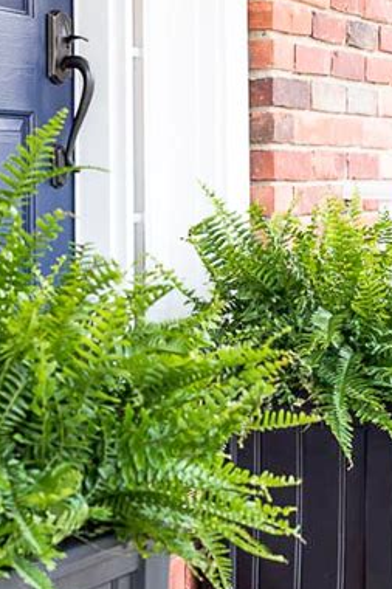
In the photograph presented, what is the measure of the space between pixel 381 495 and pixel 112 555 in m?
1.22

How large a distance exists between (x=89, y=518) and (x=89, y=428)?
0.33 feet

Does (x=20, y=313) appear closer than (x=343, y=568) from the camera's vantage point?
Yes

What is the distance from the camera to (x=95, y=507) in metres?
1.54

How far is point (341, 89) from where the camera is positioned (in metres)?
3.47

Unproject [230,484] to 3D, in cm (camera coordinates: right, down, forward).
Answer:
(4, 20, 155)

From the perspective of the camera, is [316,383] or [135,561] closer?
[135,561]

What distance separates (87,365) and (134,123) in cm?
149

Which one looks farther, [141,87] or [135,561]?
[141,87]

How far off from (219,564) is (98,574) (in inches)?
5.4

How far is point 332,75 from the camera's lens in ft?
11.2

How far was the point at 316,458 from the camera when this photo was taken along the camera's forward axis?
9.14 feet

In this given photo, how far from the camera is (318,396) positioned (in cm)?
267

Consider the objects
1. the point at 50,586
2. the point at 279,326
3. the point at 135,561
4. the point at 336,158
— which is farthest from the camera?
the point at 336,158

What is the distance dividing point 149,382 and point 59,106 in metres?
1.29

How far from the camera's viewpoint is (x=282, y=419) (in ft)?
5.48

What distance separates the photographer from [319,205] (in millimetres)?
3348

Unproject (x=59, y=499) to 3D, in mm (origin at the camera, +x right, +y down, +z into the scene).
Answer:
(-131, 198, 1422)

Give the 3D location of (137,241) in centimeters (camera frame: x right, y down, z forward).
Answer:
(-12, -11, 299)

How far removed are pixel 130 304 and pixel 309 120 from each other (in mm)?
1693

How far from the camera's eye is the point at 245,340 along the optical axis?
2.67 meters

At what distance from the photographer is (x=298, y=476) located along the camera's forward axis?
2786 millimetres

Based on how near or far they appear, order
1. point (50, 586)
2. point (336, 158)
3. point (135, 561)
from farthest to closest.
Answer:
point (336, 158), point (135, 561), point (50, 586)
